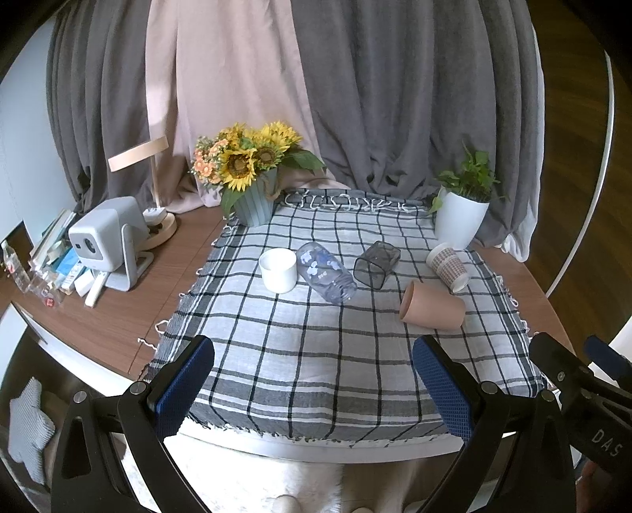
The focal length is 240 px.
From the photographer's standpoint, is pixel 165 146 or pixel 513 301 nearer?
pixel 513 301

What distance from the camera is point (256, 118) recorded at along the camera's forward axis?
589 millimetres

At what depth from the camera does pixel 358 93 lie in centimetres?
51.1

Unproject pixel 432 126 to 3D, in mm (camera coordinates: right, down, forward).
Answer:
(357, -425, 574)

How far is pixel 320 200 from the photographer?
2.373 feet

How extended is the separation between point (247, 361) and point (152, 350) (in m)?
0.186

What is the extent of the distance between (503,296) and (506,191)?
0.952 feet

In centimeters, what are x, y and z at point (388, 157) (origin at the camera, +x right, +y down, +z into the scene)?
(22.0, -32.4, 63.2)

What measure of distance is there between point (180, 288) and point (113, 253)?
0.177 metres

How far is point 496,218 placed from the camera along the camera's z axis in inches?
21.88

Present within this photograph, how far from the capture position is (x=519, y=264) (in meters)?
0.548

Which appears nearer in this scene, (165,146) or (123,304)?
(123,304)

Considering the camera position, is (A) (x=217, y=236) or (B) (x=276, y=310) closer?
(B) (x=276, y=310)

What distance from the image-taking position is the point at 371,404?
0.962 ft

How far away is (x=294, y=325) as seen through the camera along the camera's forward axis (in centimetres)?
40.3

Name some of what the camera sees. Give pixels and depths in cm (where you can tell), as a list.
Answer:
- dark glass cup (375,263)
- small projector (109,240): 36.9 cm
- patterned paper cup (448,266): 45.1 cm
- checked cloth (308,354): 35.9 cm
- white plant pot (460,221): 52.3 cm
- terracotta cup (431,306): 35.8 cm

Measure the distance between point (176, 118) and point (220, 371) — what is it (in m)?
0.756

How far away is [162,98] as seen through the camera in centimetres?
49.4
